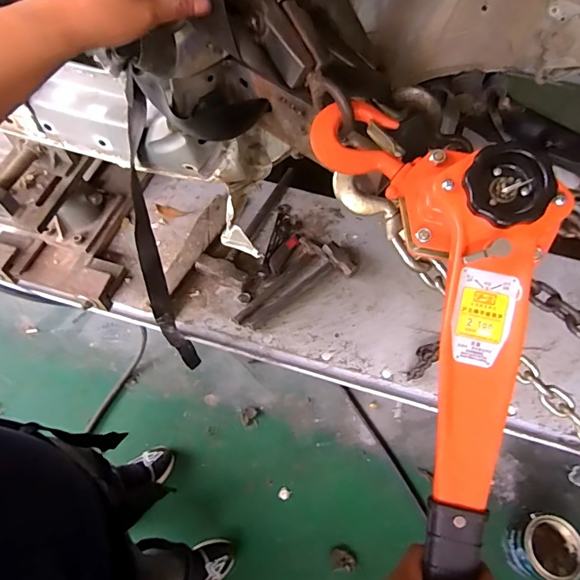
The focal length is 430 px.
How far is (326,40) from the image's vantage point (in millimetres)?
609

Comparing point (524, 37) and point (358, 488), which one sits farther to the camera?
point (358, 488)

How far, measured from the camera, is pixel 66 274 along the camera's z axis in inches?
42.83

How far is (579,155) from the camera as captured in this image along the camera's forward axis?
35.87 inches

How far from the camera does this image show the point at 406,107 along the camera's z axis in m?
0.636

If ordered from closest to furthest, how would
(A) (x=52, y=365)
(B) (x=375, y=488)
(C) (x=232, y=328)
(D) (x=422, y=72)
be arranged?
(D) (x=422, y=72) → (C) (x=232, y=328) → (B) (x=375, y=488) → (A) (x=52, y=365)

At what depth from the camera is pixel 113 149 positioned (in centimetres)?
81.3

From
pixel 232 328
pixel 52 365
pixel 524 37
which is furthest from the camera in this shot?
pixel 52 365

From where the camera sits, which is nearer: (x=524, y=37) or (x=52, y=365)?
(x=524, y=37)

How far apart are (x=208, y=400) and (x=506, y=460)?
1.010 meters

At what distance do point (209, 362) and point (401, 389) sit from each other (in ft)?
2.415

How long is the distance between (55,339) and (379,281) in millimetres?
1194

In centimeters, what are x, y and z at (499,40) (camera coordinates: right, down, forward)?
(36.2, -43.0, 72.7)

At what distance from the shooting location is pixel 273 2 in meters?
0.502

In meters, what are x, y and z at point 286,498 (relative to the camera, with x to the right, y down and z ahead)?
(-0.009, 0.642, 1.350)

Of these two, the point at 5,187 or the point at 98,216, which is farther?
the point at 98,216

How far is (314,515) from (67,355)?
1.001m

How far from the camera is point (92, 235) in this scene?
1117 millimetres

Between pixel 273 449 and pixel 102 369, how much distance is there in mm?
655

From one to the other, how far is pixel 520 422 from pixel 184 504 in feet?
3.199

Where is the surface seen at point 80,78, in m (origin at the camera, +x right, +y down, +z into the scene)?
(-0.370, -0.374, 0.766)

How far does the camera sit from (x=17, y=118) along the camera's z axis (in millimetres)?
812

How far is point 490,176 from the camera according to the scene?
1.327 feet
